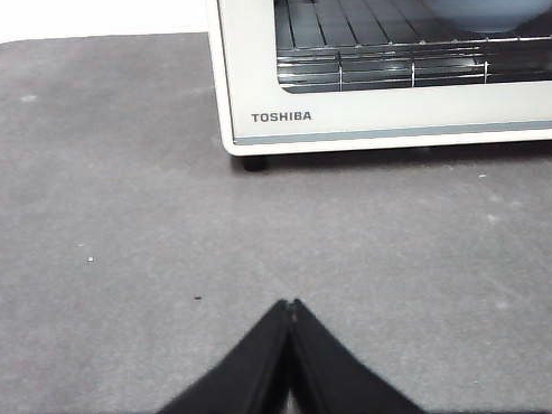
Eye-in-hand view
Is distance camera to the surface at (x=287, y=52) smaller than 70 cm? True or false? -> True
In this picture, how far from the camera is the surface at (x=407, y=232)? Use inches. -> It's roughly 12.9 in from the lens.
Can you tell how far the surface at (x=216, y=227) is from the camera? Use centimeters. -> It's about 34.1 cm away.
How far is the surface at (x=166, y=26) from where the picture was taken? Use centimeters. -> Its depth is about 72.0 cm.
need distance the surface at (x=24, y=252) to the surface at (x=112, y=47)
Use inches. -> approx 16.5 in
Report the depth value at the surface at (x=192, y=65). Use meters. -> 0.603 m or so.
